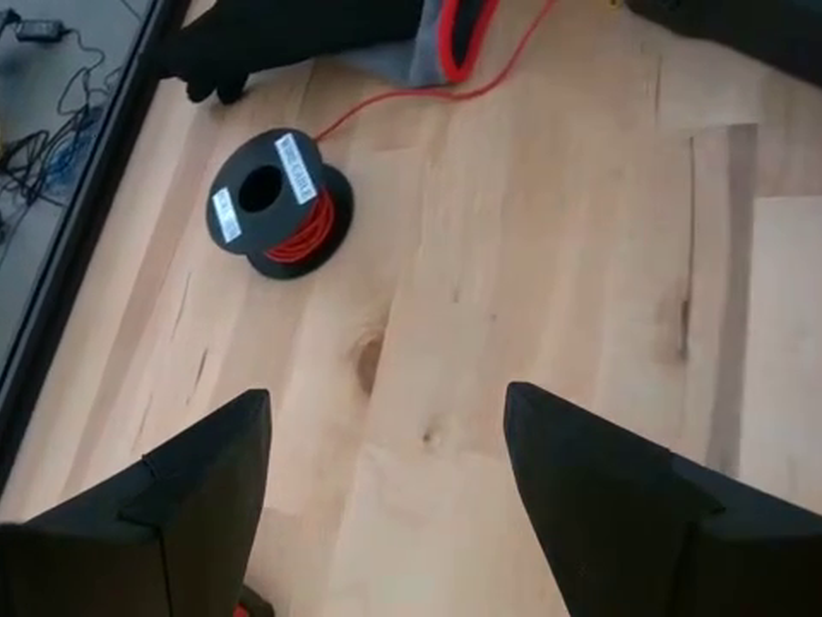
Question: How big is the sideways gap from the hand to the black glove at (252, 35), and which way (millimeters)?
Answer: 65 to the left

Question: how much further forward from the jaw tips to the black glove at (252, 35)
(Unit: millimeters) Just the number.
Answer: 252

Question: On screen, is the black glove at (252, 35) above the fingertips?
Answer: yes

